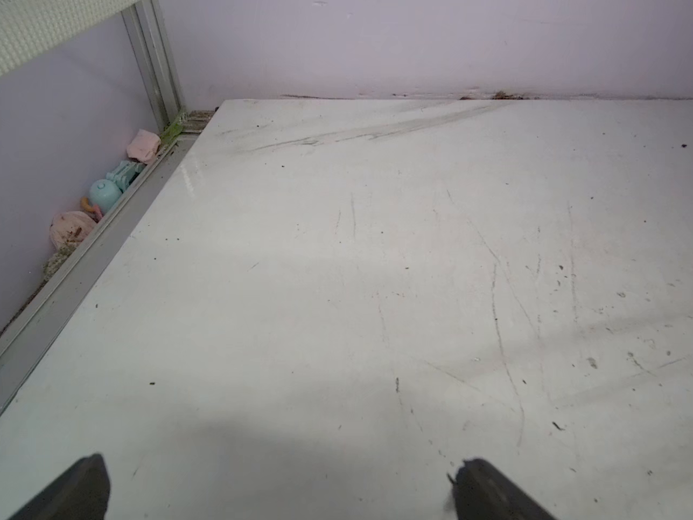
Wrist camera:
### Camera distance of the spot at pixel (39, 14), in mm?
It's 141 mm away.

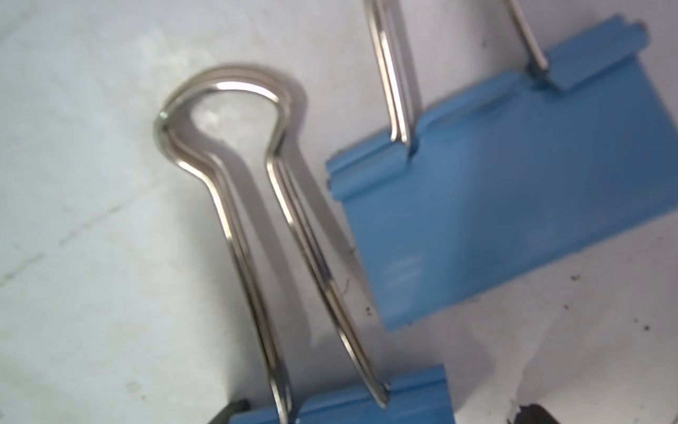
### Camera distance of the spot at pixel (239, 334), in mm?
It's 85 mm away.

